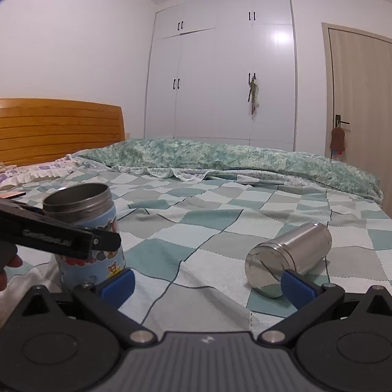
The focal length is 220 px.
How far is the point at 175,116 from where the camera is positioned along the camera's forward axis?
95.67 inches

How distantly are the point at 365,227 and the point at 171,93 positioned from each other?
2.454 metres

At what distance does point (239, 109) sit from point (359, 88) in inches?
48.98

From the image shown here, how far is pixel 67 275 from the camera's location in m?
0.196

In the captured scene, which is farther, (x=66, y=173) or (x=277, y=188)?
(x=66, y=173)

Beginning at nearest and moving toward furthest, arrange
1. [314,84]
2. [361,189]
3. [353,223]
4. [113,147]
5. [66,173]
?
[353,223], [361,189], [66,173], [113,147], [314,84]

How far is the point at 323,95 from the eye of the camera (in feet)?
5.629

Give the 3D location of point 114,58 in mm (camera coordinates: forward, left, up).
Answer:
(1979, 884, 1498)

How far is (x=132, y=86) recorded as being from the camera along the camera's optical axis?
7.624 ft

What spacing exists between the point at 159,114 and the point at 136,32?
3.761ft

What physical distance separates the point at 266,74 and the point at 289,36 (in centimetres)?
53.4

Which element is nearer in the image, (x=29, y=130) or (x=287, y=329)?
(x=287, y=329)

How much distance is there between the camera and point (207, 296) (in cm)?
22.1

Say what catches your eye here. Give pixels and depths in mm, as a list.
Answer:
- wooden headboard [45,127]: 1389 mm
- plain steel cup [289,256]: 217 mm
- rolled green quilt [223,157]: 1055 mm

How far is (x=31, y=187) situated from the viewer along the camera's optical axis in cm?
85.9

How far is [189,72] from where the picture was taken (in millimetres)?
2260

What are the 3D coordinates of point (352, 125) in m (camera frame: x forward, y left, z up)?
(1.641, -1.431, 0.700)

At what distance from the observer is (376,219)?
0.443m
